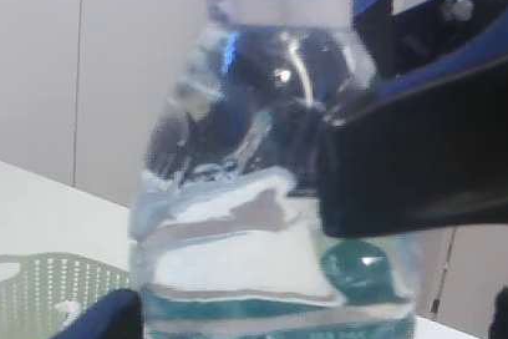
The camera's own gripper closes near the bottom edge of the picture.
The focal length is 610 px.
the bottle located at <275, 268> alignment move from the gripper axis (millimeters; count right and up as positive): [-8, 14]
